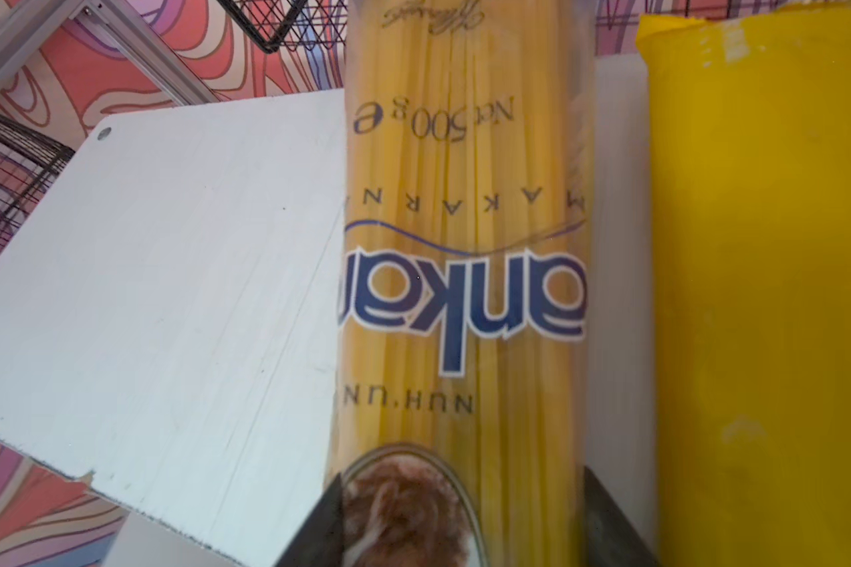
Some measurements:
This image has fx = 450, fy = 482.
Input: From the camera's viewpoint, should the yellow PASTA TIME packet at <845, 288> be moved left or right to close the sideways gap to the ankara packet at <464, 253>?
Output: left
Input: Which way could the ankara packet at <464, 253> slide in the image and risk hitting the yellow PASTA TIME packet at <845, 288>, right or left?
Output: right
